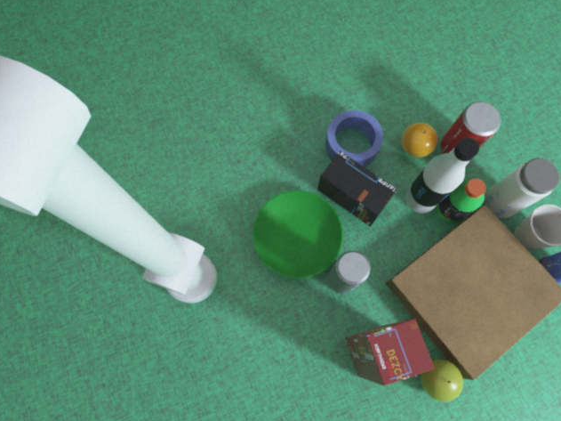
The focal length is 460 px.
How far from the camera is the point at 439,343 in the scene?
2.516ft

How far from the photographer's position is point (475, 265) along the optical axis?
2.577ft

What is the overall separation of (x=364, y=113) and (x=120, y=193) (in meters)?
0.584

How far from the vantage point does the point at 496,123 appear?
0.783m

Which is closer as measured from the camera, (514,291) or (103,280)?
(514,291)

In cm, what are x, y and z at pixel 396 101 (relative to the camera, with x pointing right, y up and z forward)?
(23.6, 22.1, 93.2)

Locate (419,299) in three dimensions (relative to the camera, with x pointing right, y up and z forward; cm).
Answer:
(23.3, -15.0, 76.9)

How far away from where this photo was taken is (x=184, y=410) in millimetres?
764

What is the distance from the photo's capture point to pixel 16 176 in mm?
258

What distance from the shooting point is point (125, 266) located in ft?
2.735

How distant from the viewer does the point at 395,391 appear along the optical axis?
77.3 cm

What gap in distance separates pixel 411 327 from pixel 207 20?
2.498 feet

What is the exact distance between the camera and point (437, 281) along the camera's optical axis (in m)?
0.777

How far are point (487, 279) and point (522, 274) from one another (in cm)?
6.1

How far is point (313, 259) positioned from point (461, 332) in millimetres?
275

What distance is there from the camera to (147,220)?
474 millimetres

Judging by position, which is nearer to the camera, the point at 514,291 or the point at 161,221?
the point at 514,291

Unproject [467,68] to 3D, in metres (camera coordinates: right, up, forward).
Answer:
(0.391, 0.298, 0.955)

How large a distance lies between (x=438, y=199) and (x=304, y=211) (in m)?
0.239

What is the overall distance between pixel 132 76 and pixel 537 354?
0.932 meters
